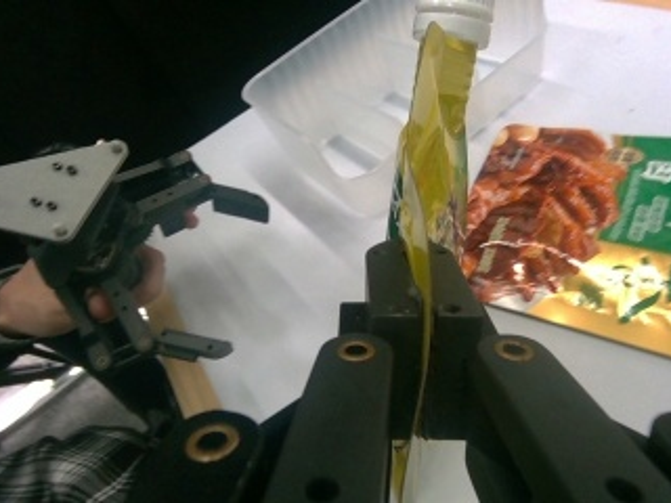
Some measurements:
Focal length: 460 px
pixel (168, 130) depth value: 128.7 cm
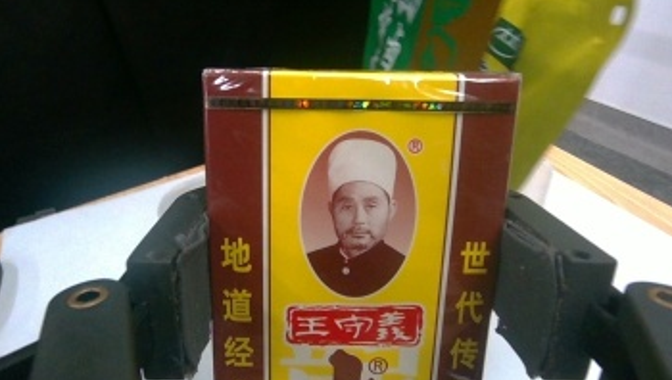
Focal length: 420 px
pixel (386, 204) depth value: 8.2 cm
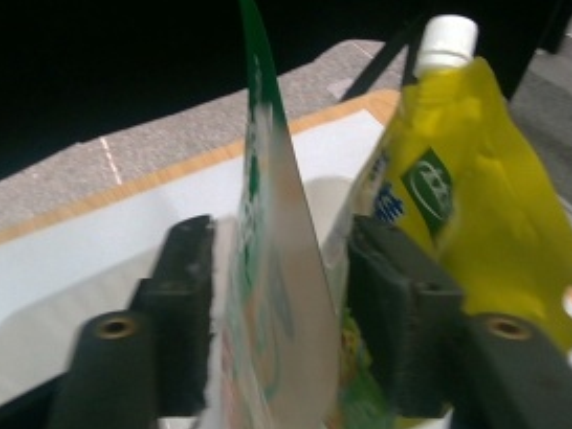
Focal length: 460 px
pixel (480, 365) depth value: 6.6 cm
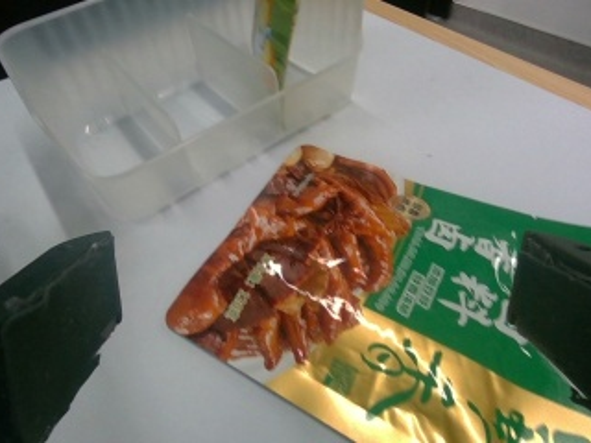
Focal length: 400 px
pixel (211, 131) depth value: 24.9 cm
